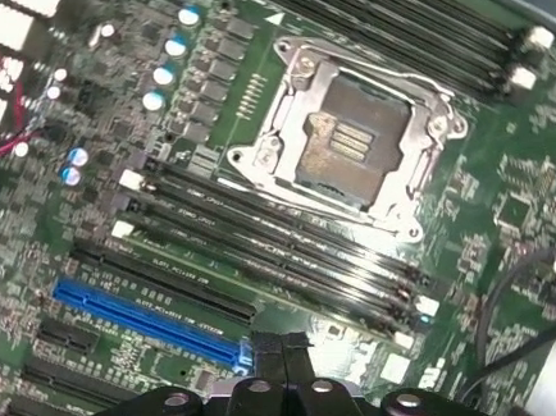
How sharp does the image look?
Somewhat soft and grainy
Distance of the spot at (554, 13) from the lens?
~24.1 centimetres
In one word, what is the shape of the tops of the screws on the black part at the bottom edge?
Round
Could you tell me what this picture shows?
A robot gripper's dark fingers reach over a green circuit board with a metal-framed processor socket, long dark memory slots and a blue expansion slot.
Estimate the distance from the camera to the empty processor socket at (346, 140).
~24.1 centimetres
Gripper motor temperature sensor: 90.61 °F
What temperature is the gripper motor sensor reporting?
90.61 °F
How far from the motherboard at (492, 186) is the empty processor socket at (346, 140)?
~7.9 centimetres
